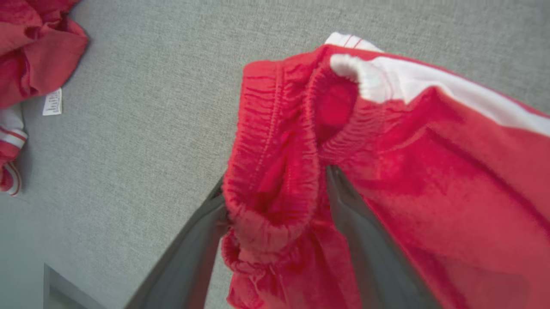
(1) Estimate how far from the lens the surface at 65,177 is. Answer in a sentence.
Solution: The depth is 0.197 metres.
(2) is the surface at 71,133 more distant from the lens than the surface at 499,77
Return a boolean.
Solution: true
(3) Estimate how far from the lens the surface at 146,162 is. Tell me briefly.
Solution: Estimated at 0.168 metres.
